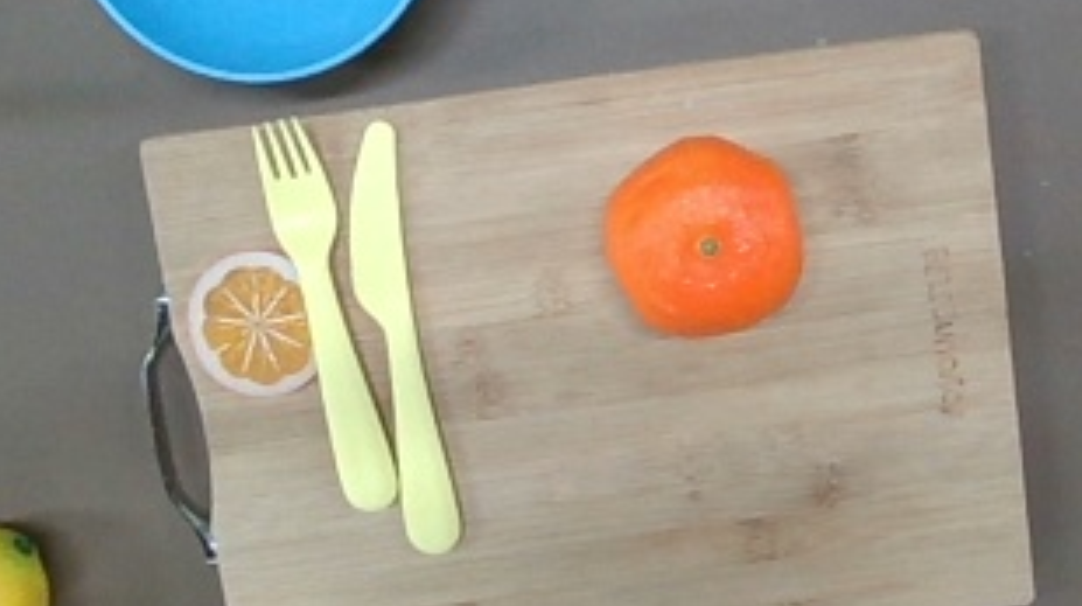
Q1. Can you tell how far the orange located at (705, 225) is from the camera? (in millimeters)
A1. 476 mm

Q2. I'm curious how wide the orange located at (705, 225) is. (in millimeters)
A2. 69 mm

